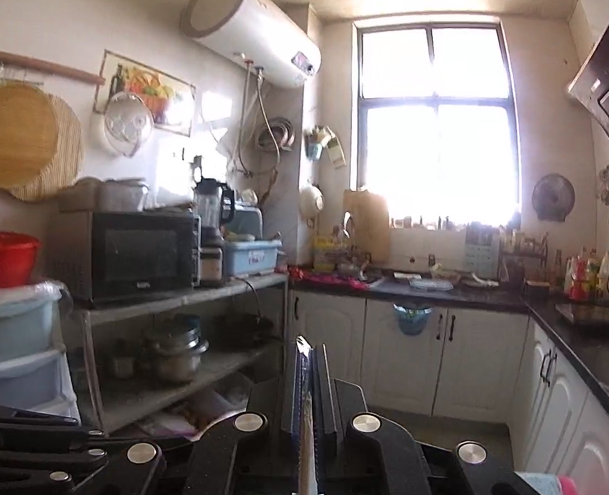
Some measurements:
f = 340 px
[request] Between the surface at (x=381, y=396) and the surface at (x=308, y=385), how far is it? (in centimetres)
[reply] Roughly 176.2 cm.
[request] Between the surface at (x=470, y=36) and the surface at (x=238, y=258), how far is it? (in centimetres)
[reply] Roughly 229.0 cm.
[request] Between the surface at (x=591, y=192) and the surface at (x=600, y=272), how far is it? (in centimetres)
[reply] Roughly 58.9 cm.
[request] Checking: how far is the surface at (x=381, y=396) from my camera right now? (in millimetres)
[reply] Depth: 1651 mm.
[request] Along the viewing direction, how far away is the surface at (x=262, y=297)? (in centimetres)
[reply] I'd estimate 189.0 cm.
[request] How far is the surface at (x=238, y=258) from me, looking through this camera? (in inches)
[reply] Roughly 60.2 in.
